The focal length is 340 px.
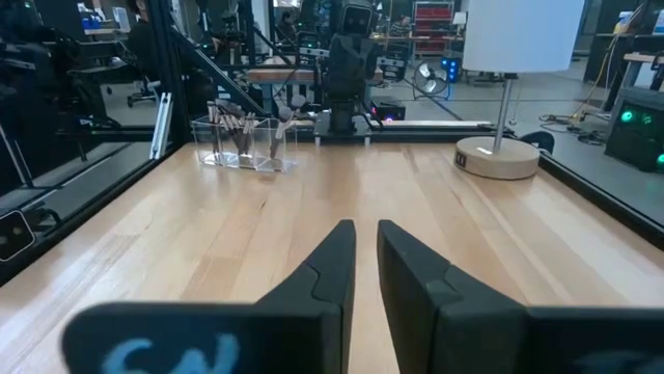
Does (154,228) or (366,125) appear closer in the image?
(154,228)

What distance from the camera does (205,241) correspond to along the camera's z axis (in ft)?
1.35

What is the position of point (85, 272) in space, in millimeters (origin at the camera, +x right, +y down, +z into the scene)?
(-262, 91, 360)

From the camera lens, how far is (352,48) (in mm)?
528

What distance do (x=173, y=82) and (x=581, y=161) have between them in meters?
3.19

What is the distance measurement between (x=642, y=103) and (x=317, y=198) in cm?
332.3

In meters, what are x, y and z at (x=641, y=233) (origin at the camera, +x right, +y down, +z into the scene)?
(0.382, 0.055, 0.409)

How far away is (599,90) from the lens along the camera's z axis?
3.49m

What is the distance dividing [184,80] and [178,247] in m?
0.43

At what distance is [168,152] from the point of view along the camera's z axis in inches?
27.16

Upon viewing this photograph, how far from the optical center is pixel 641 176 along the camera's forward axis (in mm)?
2500

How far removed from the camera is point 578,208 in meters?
0.47

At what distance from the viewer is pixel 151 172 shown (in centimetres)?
60.0

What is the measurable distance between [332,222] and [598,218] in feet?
1.17

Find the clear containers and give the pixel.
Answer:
[244, 148]

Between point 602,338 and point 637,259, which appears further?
point 637,259

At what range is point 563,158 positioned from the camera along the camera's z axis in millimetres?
2824

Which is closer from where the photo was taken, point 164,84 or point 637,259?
point 637,259
